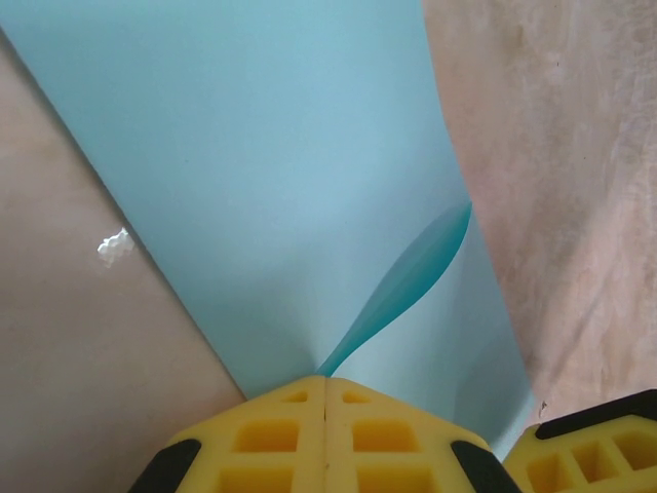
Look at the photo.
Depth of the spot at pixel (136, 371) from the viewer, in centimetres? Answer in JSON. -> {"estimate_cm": 7.0}
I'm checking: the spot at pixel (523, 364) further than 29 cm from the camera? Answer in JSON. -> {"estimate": false}
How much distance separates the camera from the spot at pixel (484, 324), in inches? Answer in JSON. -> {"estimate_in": 5.6}
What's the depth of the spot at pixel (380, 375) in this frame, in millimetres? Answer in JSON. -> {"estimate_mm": 109}
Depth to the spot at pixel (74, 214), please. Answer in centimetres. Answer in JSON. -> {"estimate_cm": 6.4}
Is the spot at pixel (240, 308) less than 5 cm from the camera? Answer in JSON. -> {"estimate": false}
